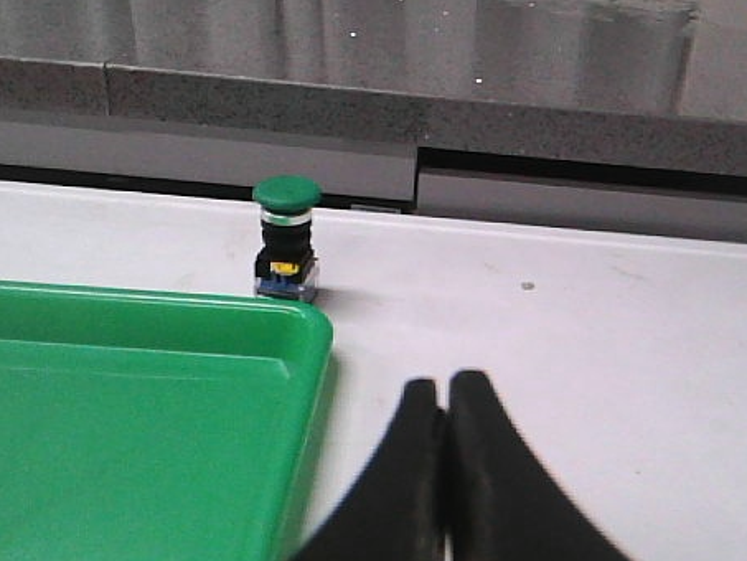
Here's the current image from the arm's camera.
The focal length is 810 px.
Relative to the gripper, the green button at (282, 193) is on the left.
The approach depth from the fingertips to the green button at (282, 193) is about 344 mm.
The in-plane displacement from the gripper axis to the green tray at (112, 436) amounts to 158 mm left and 163 mm down.
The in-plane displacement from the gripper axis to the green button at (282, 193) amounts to 93 mm left and 81 mm down.
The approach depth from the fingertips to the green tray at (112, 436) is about 229 mm.
